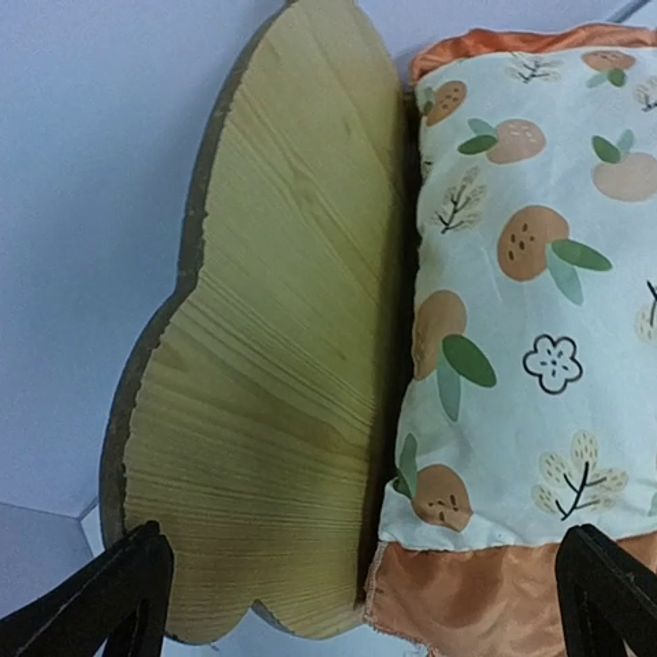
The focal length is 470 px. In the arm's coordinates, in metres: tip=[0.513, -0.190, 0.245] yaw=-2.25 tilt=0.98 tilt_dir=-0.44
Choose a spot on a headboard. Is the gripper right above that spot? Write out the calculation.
Headboard: pixel (251, 427)
Where the gripper would land: (448, 555)
Error right in the image ≈ -0.045 m
Error up in the image ≈ 0.040 m
Image right, in the arm's axes = (cos(yaw), sin(yaw)) = (cos(-2.25), sin(-2.25)) = (-0.628, -0.778)
Image up, in the arm's axes = (-sin(yaw), cos(yaw)) = (0.778, -0.628)
Move = error right × image right + error up × image up = -0.045 × (-0.628, -0.778) + 0.040 × (0.778, -0.628) = (0.059, 0.010) m
Goal = tip + move = (0.513, -0.190) + (0.059, 0.010) = (0.572, -0.180) m
Distance to move = √(0.059² + 0.010²) = 0.060 m
Lined up (within 0.02 m)? 0.060 ≥ 0.02, so no
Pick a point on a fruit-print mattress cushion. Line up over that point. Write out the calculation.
Fruit-print mattress cushion: pixel (616, 352)
Where the gripper would land: (448, 555)
Error right in the image ≈ 0.077 m
Error up in the image ≈ 0.070 m
Image right, in the arm's axes = (cos(yaw), sin(yaw)) = (cos(-2.25), sin(-2.25)) = (-0.628, -0.778)
Image up, in the arm's axes = (-sin(yaw), cos(yaw)) = (0.778, -0.628)
Move = error right × image right + error up × image up = 0.077 × (-0.628, -0.778) + 0.070 × (0.778, -0.628) = (0.006, -0.104) m
Goal = tip + move = (0.513, -0.190) + (0.006, -0.104) = (0.519, -0.294) m
Distance to move = √(0.006² + (-0.104)²) = 0.104 m
Lined up before the move (within 0.02 m)? 0.104 ≥ 0.02, so no
